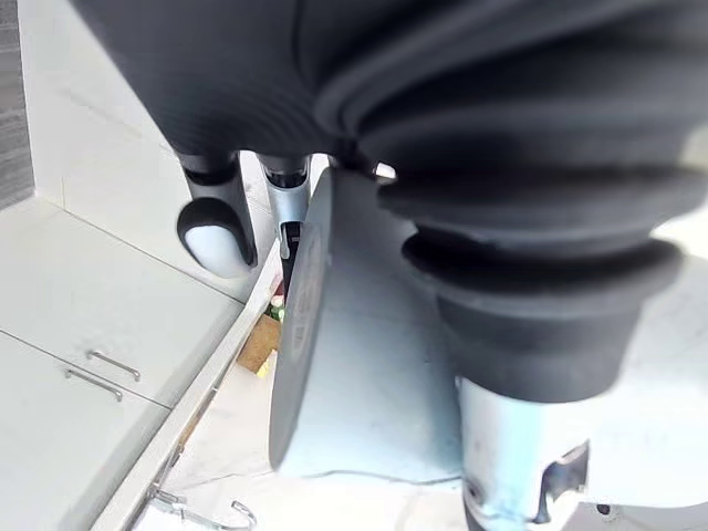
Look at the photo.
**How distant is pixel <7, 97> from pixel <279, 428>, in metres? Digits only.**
1.130

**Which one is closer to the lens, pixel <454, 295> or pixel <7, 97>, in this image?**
pixel <454, 295>

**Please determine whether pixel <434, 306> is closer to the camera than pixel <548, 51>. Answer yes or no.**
no

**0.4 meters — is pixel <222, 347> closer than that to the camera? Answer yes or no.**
no

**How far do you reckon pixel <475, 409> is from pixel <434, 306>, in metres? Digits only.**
0.024

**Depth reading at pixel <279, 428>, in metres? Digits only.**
0.088

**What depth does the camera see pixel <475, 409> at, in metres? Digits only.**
0.072

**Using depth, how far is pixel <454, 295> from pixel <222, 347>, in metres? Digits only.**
0.805

